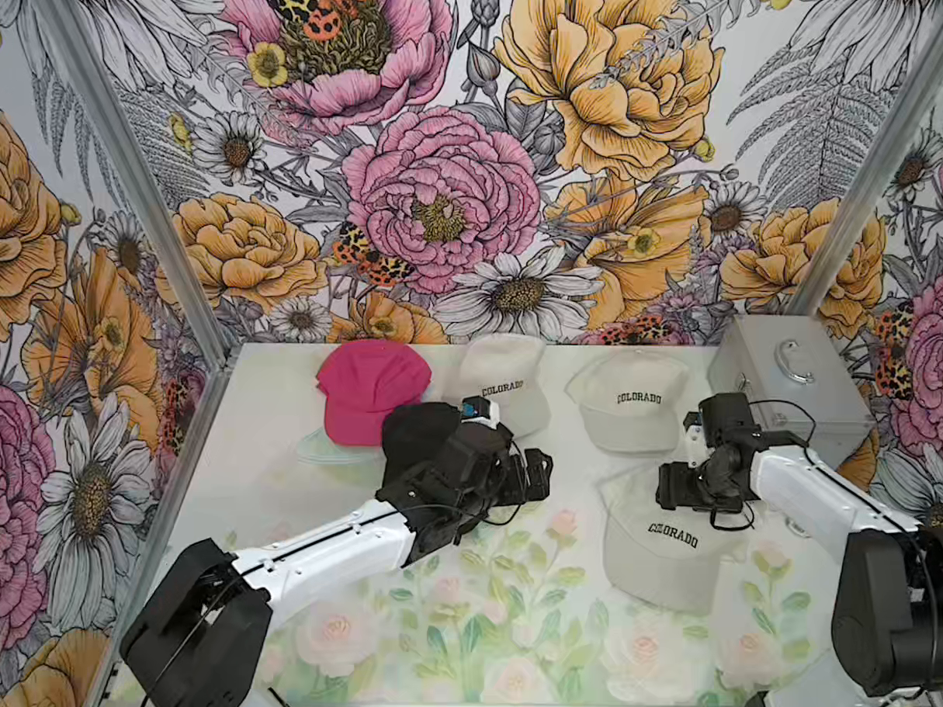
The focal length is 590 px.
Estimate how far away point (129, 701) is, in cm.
81.4
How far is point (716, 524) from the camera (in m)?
0.799
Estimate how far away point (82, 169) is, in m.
0.849
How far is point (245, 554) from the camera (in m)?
0.488
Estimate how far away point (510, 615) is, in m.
0.885
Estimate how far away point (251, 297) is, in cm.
117.2
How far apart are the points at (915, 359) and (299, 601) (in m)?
0.945
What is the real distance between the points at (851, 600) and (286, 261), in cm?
101.1
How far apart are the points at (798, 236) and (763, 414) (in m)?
0.366
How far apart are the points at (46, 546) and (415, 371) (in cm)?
61.8
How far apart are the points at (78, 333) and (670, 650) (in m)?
0.963
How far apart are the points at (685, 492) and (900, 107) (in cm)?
66.6
